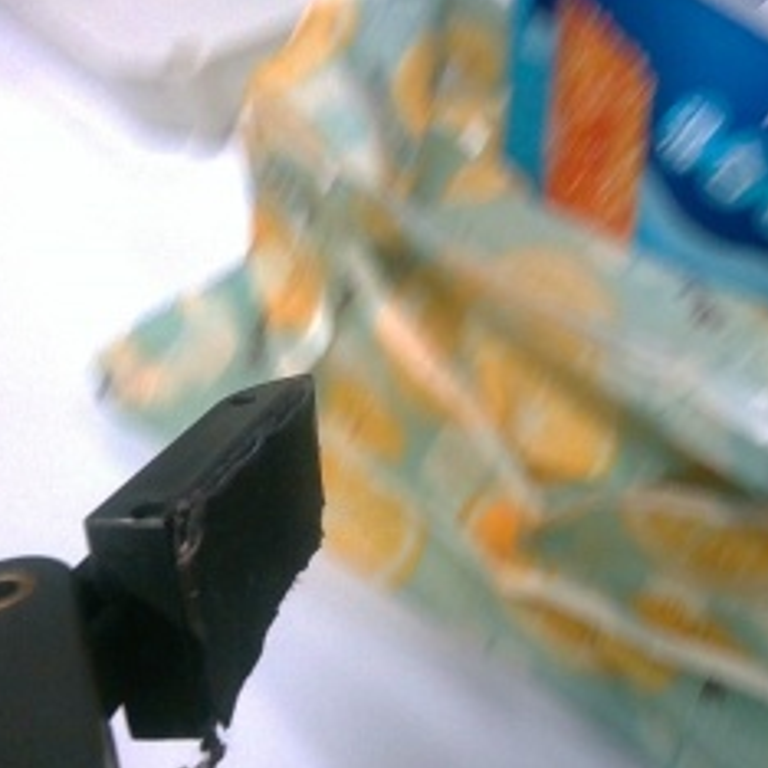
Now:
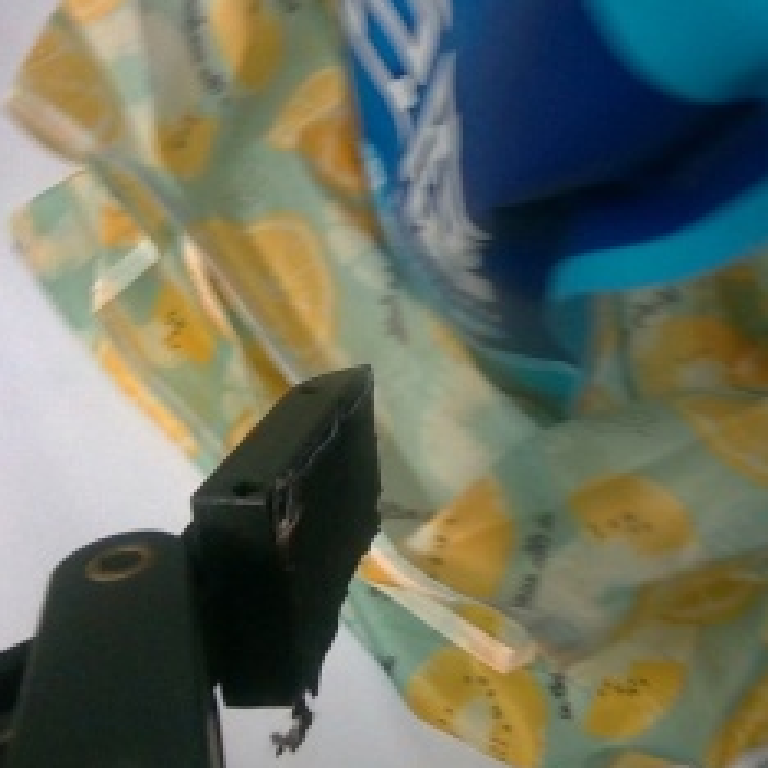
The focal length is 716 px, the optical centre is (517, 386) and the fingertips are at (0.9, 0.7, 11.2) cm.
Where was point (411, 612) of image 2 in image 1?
[766, 704]
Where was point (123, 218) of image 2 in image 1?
[290, 295]
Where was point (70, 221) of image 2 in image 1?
[194, 332]
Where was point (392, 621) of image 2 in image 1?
[745, 732]
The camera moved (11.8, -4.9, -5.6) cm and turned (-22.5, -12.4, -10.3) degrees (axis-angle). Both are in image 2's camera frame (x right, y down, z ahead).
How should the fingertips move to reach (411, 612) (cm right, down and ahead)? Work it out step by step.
Match in image 1: (766, 704)
Lens distortion: small
With the camera's turn undone = (766, 704) rotated by (22.5, 12.4, 10.3) degrees = (882, 470)
Disparity in x = 882 - 411 = 471 px
Pixels from centre = 882 - 517 = 365 px
Depth = (focal length * move right - pixels from centre * move ahead) / disparity = (716 * 11.8 - 365 * (-5.6)) / 471 = (8448.8 - (-2044)) / 471 = 10492.8 / 471 = 22.3 cm
Right of the camera = (x - centre x) * depth / focal length = (411 - 517) * 22.3 / 716 = -3.3 cm
Down from the camera = (y - centre y) * depth / focal length = (612 - 386) * 22.3 / 716 = 7.0 cm
Offset = (right, down, depth) - fingertips = (-3.3, 7.0, 22.3) - (0.9, 0.7, 11.2) = (-4.2, 6.3, 11.1) cm
Between the fingers? no
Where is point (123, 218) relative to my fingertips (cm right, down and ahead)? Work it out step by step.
Match in image 1: (290, 295)
Lens distortion: small
With the camera's turn undone = (290, 295) rotated by (22.5, 12.4, 10.3) degrees = (481, -42)
Disparity in x = 481 - 123 = 358 px
Pixels from centre = 481 - 517 = -36 px
Depth = (focal length * move right - pixels from centre * move ahead) / disparity = (716 * 11.8 - (-36) * (-5.6)) / 358 = (8448.8 - 201.6) / 358 = 8247.2 / 358 = 23.0 cm
Right of the camera: about -12.8 cm
Down from the camera: about -5.5 cm
Offset = (right, down, depth) - fingertips = (-12.8, -5.5, 23.0) - (0.9, 0.7, 11.2) = (-13.7, -6.2, 11.8) cm
Between the fingers? no
